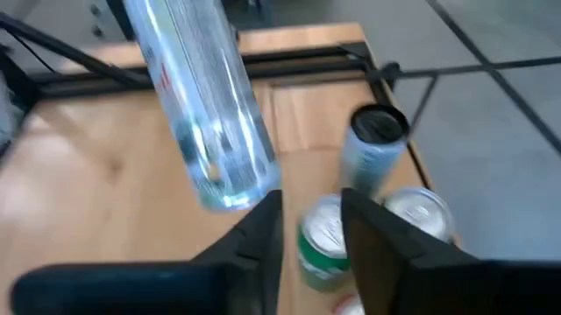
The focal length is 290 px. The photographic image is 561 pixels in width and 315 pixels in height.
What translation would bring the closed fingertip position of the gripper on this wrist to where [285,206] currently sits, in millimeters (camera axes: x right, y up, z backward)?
(-4, -50, -287)

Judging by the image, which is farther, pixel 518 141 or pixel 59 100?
pixel 518 141

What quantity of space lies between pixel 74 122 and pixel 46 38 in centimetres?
16.5

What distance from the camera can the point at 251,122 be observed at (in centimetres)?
17.5

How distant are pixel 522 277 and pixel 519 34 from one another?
10.196 feet

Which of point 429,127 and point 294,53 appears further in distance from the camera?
point 429,127

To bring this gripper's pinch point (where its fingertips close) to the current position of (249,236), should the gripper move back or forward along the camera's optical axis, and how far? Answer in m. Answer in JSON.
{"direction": "back", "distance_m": 0.041}

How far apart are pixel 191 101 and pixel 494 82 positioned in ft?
7.870

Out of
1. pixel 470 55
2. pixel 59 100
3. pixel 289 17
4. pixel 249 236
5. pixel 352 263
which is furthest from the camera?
pixel 289 17

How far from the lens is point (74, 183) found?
0.487m

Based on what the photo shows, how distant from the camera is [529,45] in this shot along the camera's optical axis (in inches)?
85.55

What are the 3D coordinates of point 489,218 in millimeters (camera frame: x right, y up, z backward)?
(987, -285, -1324)

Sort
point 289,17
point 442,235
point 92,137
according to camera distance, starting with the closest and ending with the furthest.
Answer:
point 442,235
point 92,137
point 289,17

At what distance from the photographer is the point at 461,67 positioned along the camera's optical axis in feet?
6.538

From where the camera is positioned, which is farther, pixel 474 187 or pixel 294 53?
pixel 474 187

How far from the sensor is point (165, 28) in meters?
0.164

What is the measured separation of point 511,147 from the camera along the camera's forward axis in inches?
62.10

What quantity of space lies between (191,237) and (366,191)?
26.4 cm

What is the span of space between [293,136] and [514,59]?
2.398 meters

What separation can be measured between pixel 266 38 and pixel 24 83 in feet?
1.810

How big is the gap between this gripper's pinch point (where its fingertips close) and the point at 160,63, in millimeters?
131

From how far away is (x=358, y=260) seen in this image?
86 millimetres

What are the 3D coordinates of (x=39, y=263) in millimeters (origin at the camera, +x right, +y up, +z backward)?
(-346, -152, -403)

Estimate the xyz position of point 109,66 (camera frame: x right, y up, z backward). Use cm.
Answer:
(-36.5, 19.4, -59.8)

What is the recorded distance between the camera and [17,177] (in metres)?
0.500

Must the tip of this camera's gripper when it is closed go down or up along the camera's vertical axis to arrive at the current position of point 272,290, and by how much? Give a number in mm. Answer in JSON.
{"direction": "down", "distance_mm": 22}

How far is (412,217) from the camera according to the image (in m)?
0.248
